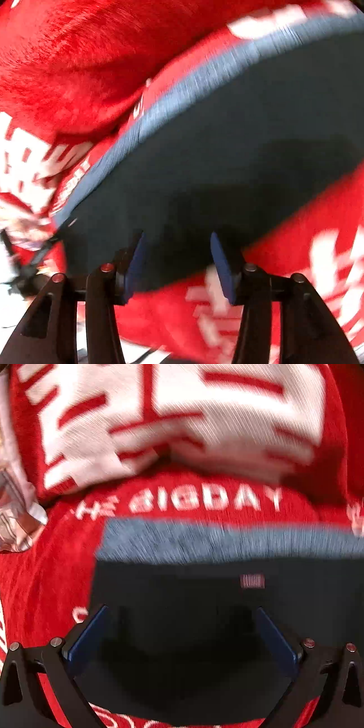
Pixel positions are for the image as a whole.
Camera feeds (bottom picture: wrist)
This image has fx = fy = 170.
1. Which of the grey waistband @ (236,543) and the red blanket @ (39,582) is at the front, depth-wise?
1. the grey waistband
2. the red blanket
1
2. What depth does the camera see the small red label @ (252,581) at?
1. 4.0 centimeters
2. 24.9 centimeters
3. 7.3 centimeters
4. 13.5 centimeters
4
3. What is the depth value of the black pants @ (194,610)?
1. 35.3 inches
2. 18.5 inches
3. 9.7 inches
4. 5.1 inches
4
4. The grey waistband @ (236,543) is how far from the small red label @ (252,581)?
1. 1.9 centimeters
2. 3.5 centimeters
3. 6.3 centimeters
2
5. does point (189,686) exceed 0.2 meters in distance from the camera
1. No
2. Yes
1
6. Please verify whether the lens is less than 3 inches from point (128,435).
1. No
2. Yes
1
